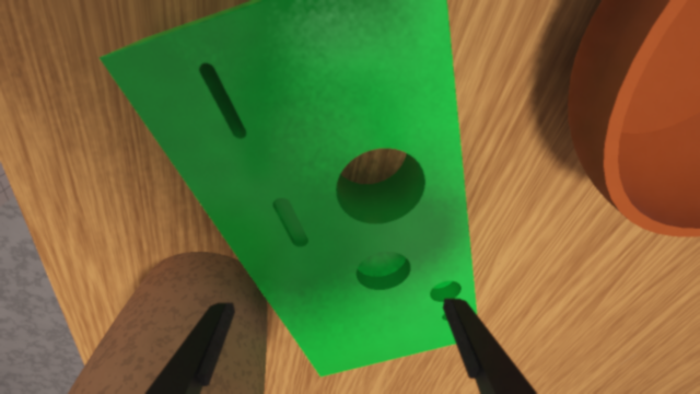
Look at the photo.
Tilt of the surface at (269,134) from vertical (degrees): 90
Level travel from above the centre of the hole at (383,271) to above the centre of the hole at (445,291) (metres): 0.041
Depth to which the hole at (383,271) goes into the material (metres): 0.010
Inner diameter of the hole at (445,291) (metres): 0.018
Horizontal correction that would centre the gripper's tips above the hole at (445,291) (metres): 0.082
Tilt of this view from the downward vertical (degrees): 35
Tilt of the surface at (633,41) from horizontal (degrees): 88
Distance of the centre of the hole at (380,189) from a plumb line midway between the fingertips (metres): 0.026
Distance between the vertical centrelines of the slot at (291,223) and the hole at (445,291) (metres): 0.096
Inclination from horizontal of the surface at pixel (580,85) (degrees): 72
